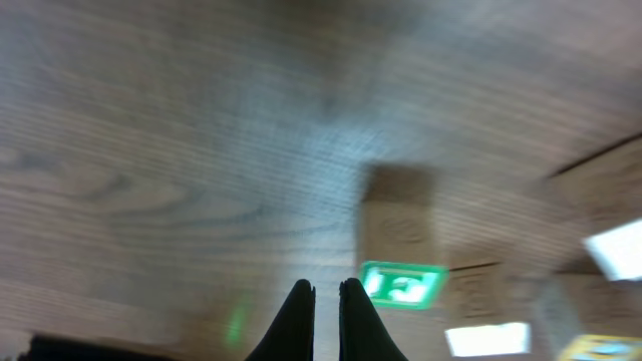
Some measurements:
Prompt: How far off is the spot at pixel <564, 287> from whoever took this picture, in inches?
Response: 6.2 in

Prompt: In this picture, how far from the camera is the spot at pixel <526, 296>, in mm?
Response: 171 mm

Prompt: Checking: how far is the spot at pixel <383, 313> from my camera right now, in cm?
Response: 19.5 cm

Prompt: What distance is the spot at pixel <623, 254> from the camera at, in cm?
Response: 10.1 cm

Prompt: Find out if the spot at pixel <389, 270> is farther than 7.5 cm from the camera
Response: yes

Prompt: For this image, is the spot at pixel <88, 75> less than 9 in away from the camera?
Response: yes

